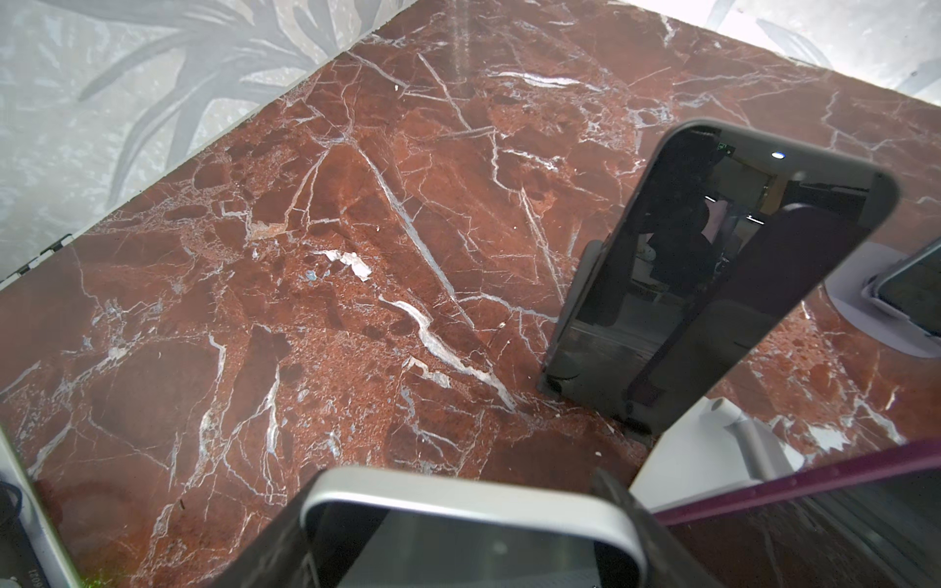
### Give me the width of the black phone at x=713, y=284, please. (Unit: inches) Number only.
3.0

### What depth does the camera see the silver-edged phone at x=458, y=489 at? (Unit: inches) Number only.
2.7

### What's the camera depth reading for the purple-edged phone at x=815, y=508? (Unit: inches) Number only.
3.7

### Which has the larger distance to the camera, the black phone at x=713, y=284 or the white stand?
white stand

